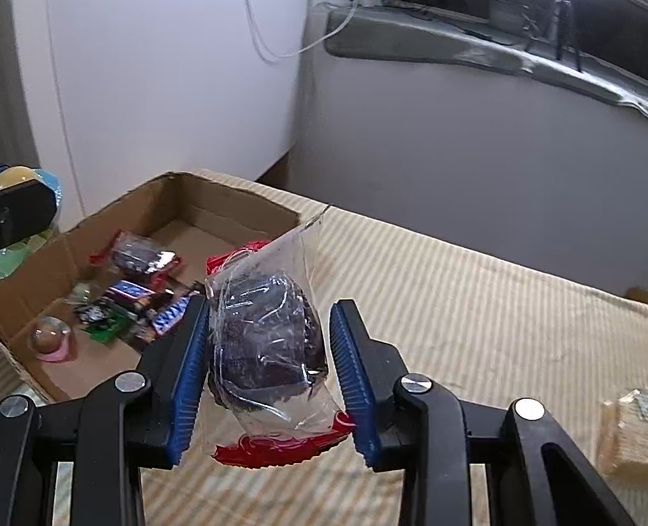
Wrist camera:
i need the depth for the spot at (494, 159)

76cm

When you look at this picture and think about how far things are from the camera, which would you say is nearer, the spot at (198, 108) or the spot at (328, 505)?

The spot at (328, 505)

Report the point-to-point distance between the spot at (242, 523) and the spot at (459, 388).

19cm

